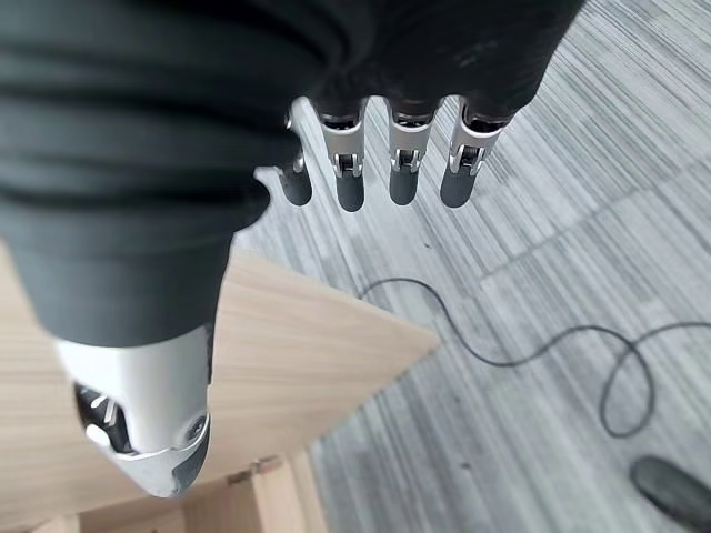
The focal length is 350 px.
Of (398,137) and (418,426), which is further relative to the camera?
(418,426)

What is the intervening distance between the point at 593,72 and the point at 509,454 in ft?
2.495

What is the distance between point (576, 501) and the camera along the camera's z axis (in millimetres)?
541

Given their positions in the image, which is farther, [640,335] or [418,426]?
[418,426]

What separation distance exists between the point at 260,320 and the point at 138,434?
10.99 inches

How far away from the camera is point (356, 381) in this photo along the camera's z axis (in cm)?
63.7

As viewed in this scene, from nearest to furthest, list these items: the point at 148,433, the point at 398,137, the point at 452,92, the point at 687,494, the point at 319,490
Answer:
the point at 148,433 < the point at 452,92 < the point at 398,137 < the point at 687,494 < the point at 319,490

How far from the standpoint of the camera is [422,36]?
0.221 feet

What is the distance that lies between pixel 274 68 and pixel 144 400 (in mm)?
57

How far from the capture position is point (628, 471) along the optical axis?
0.518 meters

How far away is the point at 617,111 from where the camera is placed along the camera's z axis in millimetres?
653

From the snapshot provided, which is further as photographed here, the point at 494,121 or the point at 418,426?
the point at 418,426

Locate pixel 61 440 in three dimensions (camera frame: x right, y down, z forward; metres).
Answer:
(-0.271, 0.155, 0.338)

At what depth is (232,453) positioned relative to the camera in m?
0.628

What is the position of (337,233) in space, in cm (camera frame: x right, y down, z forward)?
(-0.3, -13.0, 92.5)

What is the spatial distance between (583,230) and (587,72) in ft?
1.125

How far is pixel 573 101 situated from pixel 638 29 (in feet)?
0.603

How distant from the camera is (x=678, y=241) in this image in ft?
1.826

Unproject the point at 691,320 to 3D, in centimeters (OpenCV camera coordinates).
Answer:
(54.2, 5.9, 52.3)

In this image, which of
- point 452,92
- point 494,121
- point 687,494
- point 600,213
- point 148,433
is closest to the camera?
point 148,433

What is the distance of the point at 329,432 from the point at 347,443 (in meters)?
0.050

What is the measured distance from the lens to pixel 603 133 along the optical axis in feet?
2.153

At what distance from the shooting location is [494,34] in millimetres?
69
